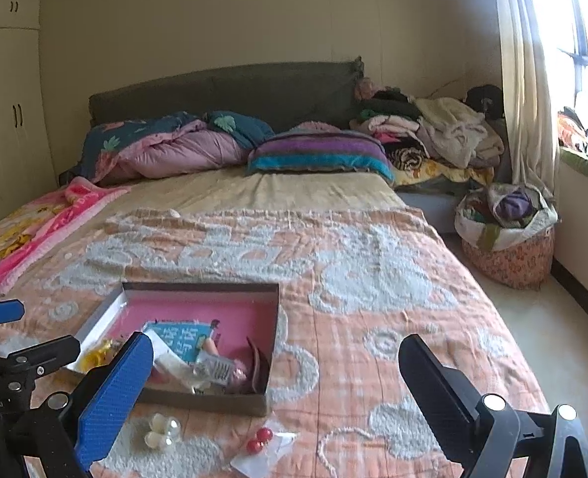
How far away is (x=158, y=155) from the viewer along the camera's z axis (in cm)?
134.7

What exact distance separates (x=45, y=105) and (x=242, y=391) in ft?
10.700

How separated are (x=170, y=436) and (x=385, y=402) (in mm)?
253

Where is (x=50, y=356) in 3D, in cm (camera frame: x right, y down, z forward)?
(-14.1, 6.7, 12.5)

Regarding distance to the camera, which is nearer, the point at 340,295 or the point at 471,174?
the point at 340,295

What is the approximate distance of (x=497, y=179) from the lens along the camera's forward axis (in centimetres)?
150.0

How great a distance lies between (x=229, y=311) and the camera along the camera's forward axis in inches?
19.02

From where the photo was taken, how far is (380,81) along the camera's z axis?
203.3 cm

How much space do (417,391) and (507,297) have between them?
1.485 meters

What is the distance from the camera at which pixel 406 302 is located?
48.8 cm

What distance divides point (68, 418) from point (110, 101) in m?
2.660

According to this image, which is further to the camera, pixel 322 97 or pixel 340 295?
pixel 322 97

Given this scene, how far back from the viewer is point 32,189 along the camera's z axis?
2034mm

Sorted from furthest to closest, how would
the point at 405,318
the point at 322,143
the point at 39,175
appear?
the point at 39,175
the point at 322,143
the point at 405,318

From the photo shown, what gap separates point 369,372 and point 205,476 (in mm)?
237

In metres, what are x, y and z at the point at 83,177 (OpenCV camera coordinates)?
(-1.042, -0.320, 1.241)

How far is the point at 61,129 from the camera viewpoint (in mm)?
2146

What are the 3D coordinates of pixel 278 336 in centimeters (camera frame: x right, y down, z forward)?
(-2.2, 14.3, 42.9)

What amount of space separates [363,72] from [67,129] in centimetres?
263.1

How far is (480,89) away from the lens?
1.628 m

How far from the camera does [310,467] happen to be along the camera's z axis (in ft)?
0.814

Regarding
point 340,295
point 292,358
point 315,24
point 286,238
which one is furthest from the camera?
point 315,24

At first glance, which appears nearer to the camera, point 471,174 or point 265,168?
point 265,168
